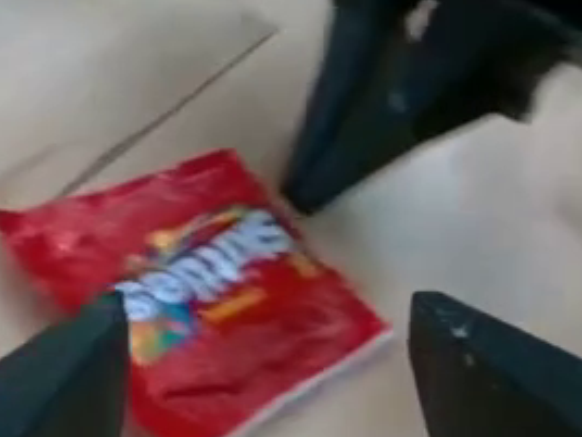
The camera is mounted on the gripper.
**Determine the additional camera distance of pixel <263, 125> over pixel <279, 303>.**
approx. 66 mm

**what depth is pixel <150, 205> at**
approx. 177 mm

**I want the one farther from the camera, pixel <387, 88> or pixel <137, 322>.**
pixel <387, 88>

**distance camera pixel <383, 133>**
approx. 203 mm

